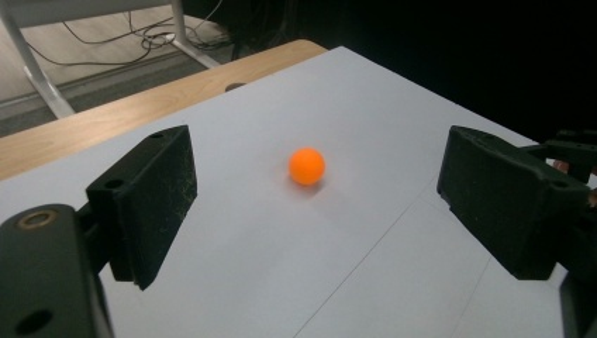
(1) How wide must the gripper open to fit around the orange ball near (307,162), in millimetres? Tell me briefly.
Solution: The real-world width of the orange ball near (307,162) is close to 37mm.
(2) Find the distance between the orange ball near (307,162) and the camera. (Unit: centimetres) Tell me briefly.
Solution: The range from the camera to the orange ball near (307,162) is 31.9cm.
